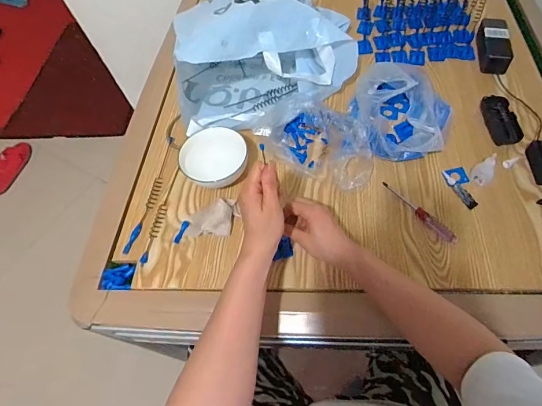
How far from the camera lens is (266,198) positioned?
450 mm

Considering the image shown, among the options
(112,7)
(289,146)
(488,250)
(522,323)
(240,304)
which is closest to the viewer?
(240,304)

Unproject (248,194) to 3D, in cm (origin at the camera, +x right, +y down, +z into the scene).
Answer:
(-2.5, -1.2, 45.7)

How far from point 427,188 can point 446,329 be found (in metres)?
0.25

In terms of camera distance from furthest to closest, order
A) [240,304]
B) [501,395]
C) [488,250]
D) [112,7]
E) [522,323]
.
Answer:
[112,7] → [522,323] → [488,250] → [240,304] → [501,395]

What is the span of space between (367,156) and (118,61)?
120.9 cm

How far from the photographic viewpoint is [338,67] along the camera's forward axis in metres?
0.71

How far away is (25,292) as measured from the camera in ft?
5.95

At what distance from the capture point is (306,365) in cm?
111.6

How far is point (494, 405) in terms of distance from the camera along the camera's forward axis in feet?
1.17

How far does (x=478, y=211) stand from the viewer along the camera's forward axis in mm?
579

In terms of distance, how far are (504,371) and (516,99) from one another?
21.55 inches

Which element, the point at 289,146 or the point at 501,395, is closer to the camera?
the point at 501,395

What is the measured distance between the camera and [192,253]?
24.50 inches

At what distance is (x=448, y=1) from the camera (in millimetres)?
749

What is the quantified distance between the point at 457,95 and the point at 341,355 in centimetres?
77.6

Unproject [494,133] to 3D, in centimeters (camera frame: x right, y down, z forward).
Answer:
(43.0, -13.2, 64.1)

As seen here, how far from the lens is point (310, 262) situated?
58.7 centimetres

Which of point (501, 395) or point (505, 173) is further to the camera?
point (505, 173)

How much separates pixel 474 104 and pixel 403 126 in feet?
0.57

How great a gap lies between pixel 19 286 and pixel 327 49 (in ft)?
5.74

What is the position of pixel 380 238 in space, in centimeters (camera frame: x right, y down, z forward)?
(17.9, 5.7, 58.7)
